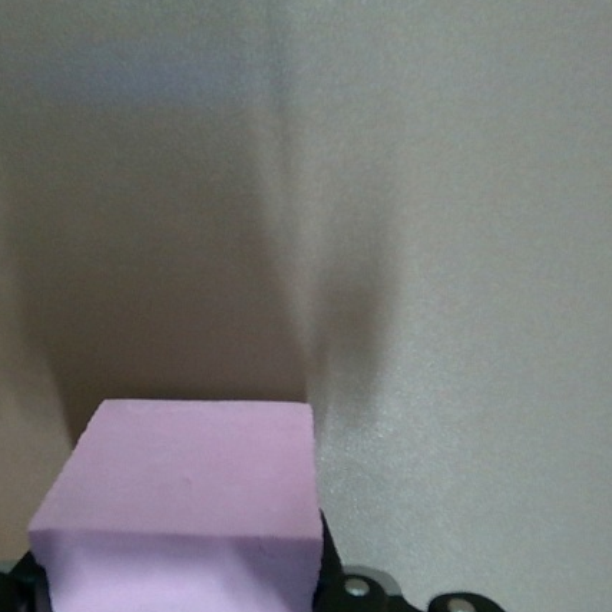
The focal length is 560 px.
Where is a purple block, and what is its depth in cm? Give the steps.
Position in the image: (177, 528)
Opposite edges: (30, 539), (321, 539)
Span in the image = 321 - 30 = 291 px
Real span ≈ 6.1 cm
Depth = focal length × real span / span in the image = 560 × 6.1 / 291 = 11.7 cm
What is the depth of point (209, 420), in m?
0.158
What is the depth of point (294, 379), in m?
0.168
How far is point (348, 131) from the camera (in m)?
0.145
